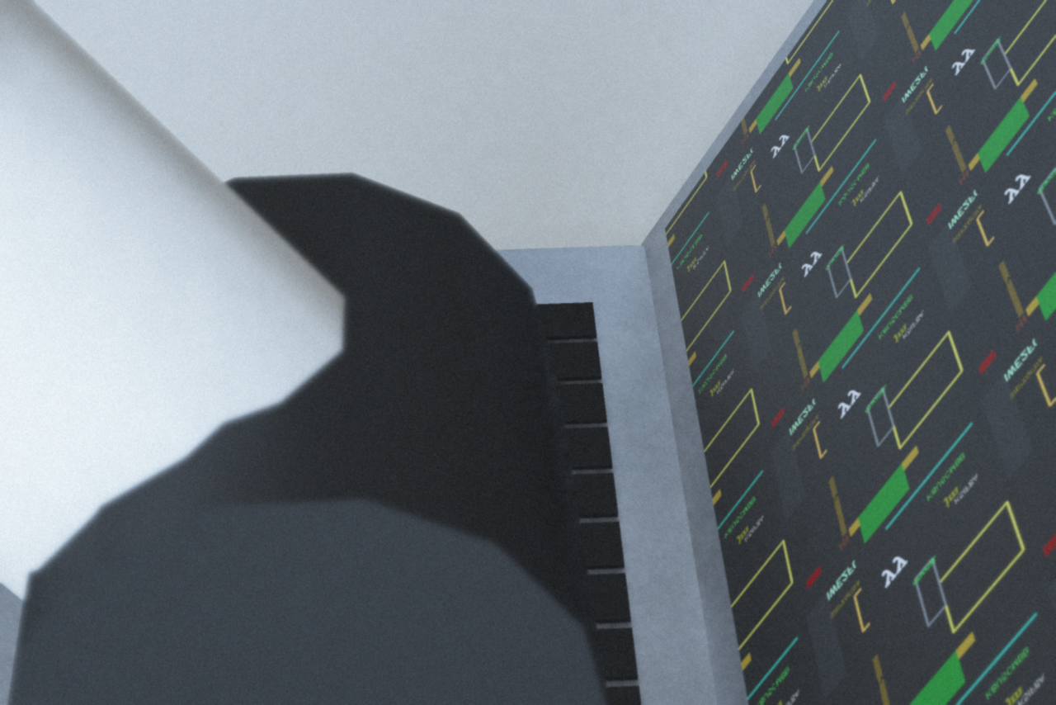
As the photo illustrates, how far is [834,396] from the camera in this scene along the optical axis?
0.531 m

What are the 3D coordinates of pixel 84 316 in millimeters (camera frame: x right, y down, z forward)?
(-40, -3, 234)

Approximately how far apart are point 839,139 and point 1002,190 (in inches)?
3.51

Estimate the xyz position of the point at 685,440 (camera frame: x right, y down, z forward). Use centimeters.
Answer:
(3.6, 2.0, 59.3)

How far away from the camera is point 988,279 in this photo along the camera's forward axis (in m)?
0.492

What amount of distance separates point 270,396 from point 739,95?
0.548m

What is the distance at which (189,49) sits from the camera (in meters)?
0.812

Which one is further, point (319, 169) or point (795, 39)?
point (319, 169)

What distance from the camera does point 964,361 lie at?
48.7 cm

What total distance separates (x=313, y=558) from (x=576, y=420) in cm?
37.2

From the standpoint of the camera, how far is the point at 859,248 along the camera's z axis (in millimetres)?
552

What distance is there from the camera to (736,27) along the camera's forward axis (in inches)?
32.26

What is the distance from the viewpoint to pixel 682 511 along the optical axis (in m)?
0.574

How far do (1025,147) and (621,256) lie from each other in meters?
0.184

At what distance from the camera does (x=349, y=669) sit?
24.1 cm

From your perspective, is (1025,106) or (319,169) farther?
(319,169)

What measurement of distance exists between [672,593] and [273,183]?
282 millimetres

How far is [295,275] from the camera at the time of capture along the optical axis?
0.833 ft

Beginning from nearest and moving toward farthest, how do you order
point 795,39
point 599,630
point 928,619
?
point 928,619 → point 599,630 → point 795,39

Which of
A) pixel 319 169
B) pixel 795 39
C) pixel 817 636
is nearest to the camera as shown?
pixel 817 636

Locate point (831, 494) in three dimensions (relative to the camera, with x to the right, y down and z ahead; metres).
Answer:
(0.060, 0.028, 0.512)

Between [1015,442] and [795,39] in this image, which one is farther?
[795,39]

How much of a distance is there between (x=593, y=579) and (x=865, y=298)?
0.273 ft
